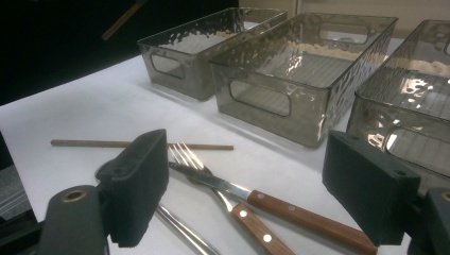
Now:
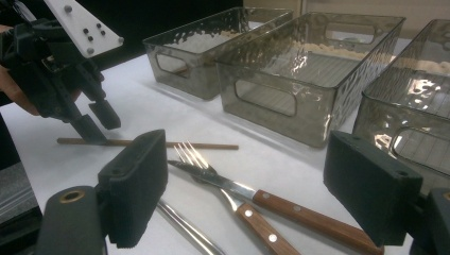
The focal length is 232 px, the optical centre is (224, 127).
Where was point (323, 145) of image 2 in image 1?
[317, 144]
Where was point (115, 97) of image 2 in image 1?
[110, 98]
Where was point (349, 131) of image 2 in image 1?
[343, 130]
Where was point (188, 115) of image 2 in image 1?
[183, 116]
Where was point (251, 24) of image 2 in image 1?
[246, 25]
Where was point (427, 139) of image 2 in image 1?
[419, 138]
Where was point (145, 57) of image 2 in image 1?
[140, 58]
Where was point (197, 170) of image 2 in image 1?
[193, 171]
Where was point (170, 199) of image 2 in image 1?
[165, 200]
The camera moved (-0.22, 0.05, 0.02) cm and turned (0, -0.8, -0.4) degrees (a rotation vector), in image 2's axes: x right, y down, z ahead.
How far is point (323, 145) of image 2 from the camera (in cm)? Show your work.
Match in image 1: (317, 144)
Lens distortion: small
Corrected for the turn = (317, 144) rotated by (0, 0.8, 0.4) degrees = (321, 145)
Disparity in x = 321 - 323 = -2 px, too small to triangulate
Depth by eye ~ 25.0 cm
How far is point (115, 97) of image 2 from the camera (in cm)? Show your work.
Match in image 1: (110, 98)
Lens distortion: small
Corrected for the turn = (110, 98) rotated by (0, 0.8, 0.4) degrees = (114, 97)
Disparity in x = 114 - 115 = -1 px, too small to triangulate
Depth by eye ~ 41.0 cm
